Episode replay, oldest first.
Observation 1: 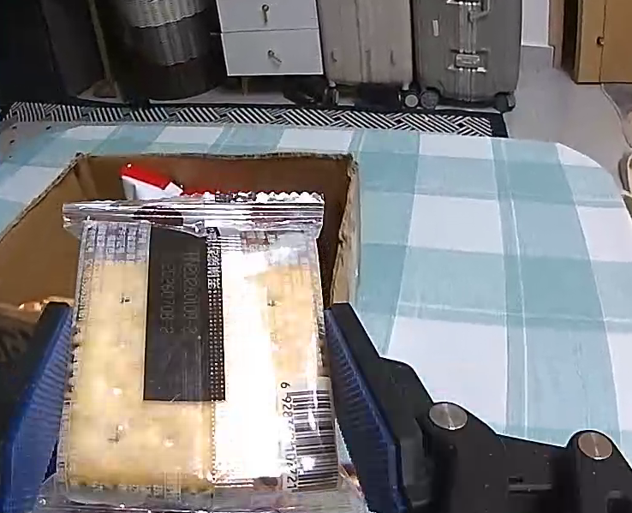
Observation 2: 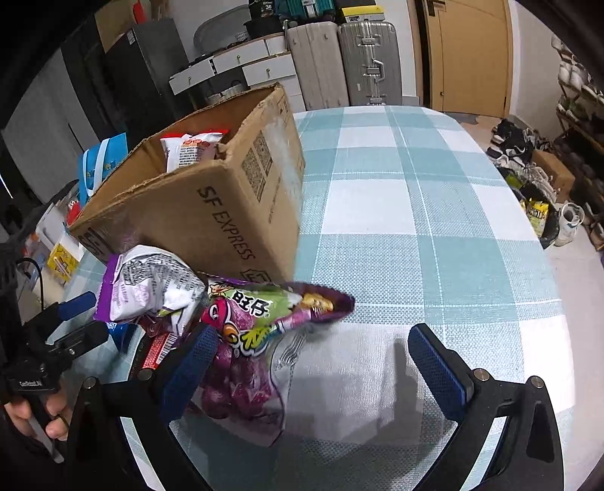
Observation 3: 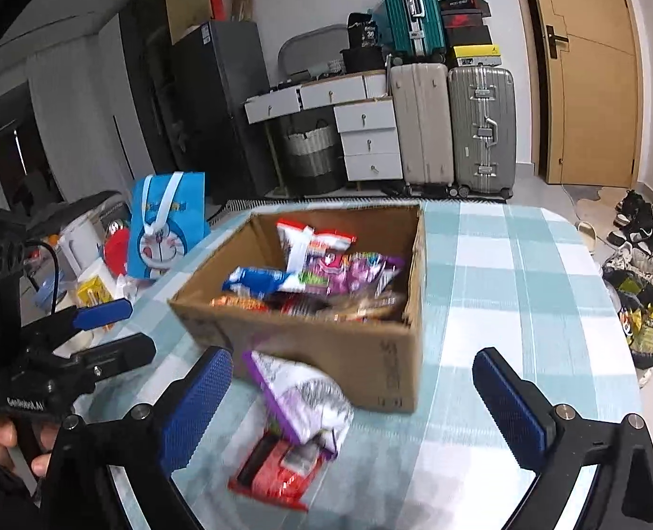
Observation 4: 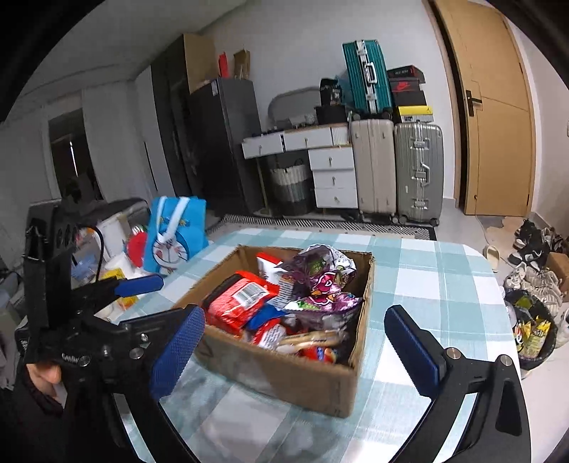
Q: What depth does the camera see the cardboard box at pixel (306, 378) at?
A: 5.9 inches
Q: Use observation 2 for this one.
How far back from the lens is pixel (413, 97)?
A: 60.6 inches
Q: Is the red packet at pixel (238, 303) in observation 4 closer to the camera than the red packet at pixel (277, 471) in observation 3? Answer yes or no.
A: no
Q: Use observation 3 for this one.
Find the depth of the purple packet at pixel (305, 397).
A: 6.8 inches
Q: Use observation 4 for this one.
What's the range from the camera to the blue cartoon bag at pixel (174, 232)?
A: 23.3 inches
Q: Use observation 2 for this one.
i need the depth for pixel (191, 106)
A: 59.6 inches
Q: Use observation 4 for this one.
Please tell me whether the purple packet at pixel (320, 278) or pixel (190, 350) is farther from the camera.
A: the purple packet at pixel (320, 278)
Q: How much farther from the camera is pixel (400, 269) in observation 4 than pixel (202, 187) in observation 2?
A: 11.4 inches
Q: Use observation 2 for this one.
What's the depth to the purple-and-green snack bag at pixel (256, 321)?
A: 4.2 inches
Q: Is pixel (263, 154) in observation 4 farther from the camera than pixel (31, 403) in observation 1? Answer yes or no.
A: yes
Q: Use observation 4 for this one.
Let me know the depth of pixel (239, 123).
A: 74.8 inches
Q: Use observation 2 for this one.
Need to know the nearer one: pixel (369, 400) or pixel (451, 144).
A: pixel (369, 400)
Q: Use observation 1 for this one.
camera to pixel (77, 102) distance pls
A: 79.6 inches
